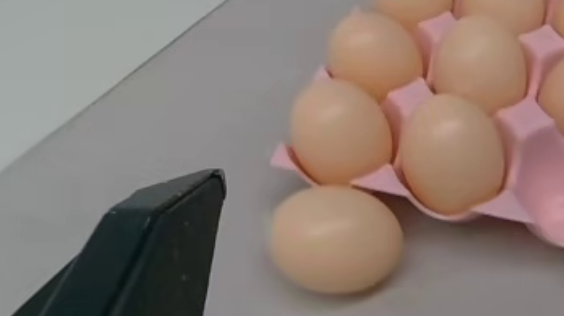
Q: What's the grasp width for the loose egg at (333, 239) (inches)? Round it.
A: approximately 2 inches
